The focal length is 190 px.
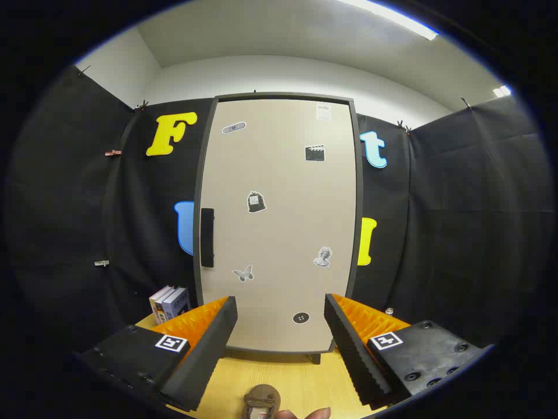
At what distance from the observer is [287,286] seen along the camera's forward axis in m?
0.413

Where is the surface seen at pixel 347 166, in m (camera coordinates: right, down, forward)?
(0.162, -0.117, 0.422)

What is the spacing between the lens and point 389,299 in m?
0.987

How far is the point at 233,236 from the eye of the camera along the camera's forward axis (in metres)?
0.416

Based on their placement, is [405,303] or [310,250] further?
[405,303]

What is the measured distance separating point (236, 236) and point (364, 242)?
36.16 inches

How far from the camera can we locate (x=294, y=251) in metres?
0.416

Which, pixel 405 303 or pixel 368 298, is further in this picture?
pixel 368 298

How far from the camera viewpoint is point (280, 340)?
0.408 metres

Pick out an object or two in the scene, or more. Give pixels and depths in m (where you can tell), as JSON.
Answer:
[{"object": "butterfly", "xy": [244, 274], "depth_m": 0.413}, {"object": "dark vertical handle", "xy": [207, 237], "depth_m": 0.410}, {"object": "bust", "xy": [322, 256], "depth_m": 0.415}, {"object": "shoe cabinet door", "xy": [276, 221], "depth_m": 0.417}, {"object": "table", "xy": [288, 378]}]

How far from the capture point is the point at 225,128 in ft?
1.387

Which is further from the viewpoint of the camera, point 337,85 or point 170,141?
point 337,85

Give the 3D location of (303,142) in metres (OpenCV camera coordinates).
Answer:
(0.058, -0.181, 0.423)

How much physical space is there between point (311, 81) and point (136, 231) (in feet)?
5.359

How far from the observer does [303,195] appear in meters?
0.419

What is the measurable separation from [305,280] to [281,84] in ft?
4.494

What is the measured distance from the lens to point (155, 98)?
0.937 meters

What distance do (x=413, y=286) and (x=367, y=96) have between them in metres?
1.579
